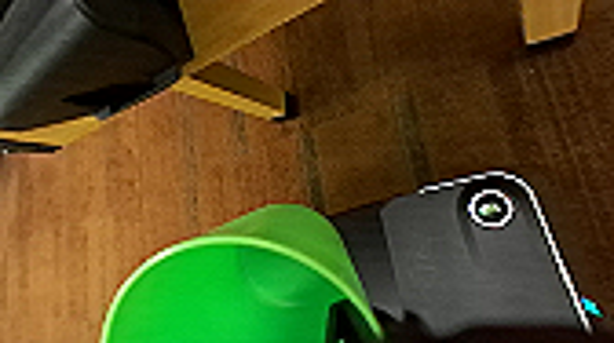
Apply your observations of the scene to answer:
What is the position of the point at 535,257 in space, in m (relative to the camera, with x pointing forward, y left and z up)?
(0.421, -0.293, -0.110)

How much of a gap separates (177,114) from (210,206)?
48.7cm

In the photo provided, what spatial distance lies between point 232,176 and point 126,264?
2.952 feet

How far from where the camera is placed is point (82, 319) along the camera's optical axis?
6.389ft

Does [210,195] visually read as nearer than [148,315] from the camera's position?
No

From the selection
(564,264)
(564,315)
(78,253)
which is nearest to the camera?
(564,315)

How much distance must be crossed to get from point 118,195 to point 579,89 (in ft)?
6.372

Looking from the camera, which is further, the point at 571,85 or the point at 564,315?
the point at 571,85

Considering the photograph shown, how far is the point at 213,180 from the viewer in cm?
129.5

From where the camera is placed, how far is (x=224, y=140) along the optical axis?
1275mm

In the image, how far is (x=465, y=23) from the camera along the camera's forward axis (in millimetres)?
771

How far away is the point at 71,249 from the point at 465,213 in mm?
2458

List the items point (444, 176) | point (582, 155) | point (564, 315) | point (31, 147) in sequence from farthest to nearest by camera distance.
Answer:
point (444, 176) → point (582, 155) → point (31, 147) → point (564, 315)

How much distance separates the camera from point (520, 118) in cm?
69.6

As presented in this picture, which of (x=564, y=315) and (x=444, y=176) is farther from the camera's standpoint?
(x=444, y=176)

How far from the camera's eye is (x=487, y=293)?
44.7 centimetres

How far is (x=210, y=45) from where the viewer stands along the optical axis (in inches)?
10.80

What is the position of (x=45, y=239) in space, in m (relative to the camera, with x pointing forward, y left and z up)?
(2.453, 1.941, -0.506)

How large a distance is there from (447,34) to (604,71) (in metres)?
0.316

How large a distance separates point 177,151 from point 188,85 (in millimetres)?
779

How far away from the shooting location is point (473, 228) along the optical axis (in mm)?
471

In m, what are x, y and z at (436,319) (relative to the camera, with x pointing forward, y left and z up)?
(0.484, -0.192, -0.218)

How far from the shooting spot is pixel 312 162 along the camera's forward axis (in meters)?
1.010
